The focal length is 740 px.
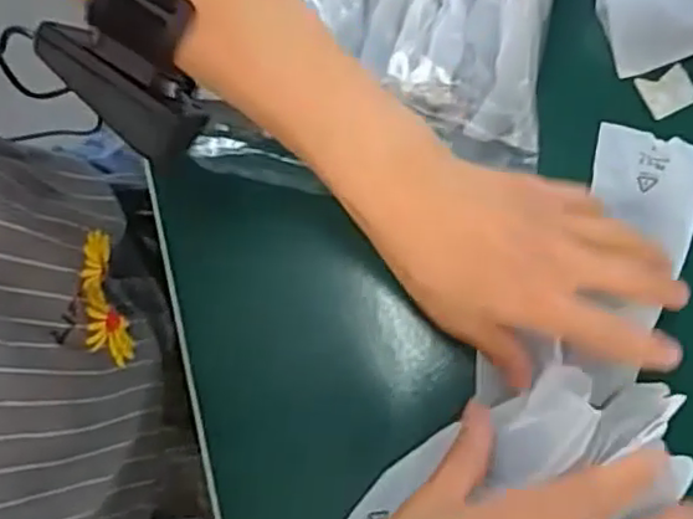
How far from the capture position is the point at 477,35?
39.1 cm

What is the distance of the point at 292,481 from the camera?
477 mm

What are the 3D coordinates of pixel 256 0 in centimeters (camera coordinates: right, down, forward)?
(-3.3, -9.7, 28.4)

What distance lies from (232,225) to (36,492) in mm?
229

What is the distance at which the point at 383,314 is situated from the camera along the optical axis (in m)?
0.483

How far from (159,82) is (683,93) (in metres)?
0.289

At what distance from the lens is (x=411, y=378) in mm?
479

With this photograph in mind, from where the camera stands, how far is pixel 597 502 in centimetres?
28.8

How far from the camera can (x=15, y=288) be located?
0.974ft

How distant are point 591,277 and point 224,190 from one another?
0.250 m

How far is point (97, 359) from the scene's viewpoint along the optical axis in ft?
1.116

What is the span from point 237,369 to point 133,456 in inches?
5.51

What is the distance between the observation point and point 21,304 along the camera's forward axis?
29.9 cm

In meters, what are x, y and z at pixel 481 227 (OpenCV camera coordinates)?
(0.054, -0.012, 0.289)

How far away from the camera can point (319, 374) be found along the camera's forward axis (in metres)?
0.490

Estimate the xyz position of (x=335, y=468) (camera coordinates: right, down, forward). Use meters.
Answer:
(-0.005, 0.133, 0.477)

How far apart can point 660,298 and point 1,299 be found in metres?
0.278
